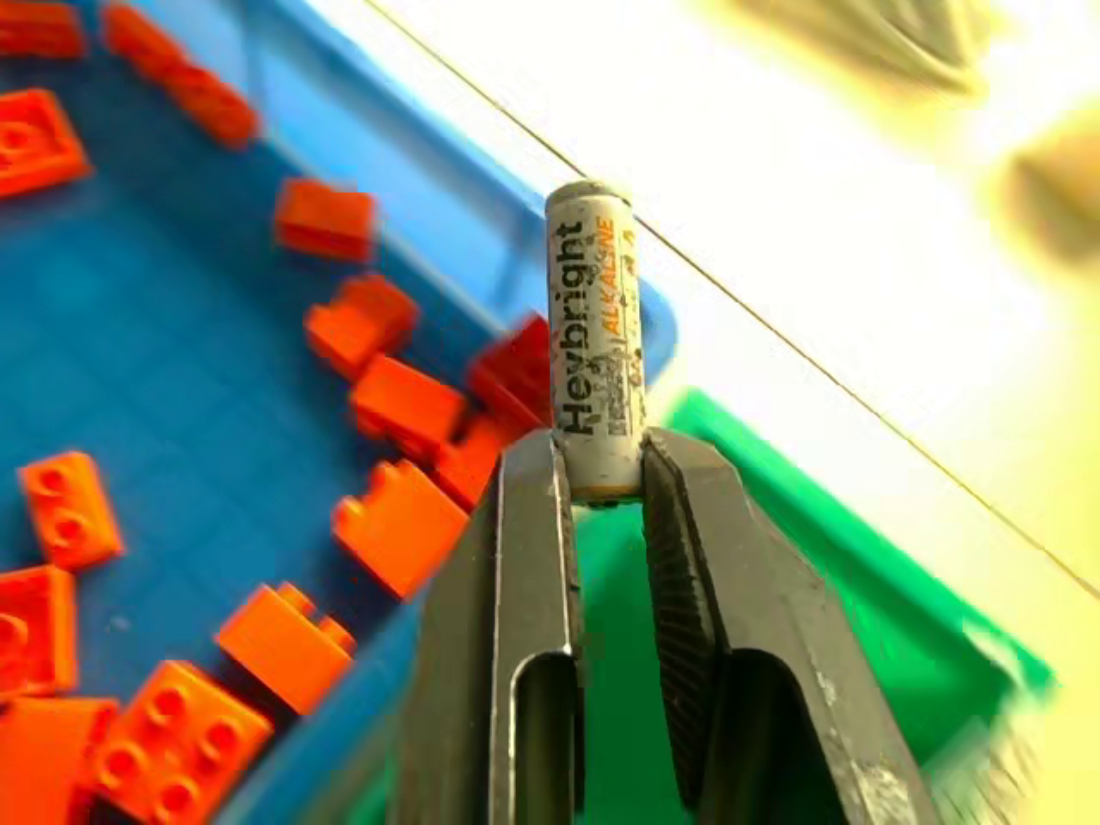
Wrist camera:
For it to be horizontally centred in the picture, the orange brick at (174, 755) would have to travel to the right.
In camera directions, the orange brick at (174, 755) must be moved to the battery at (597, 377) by 9.5 cm to the right, 8.6 cm up and 6.1 cm back.
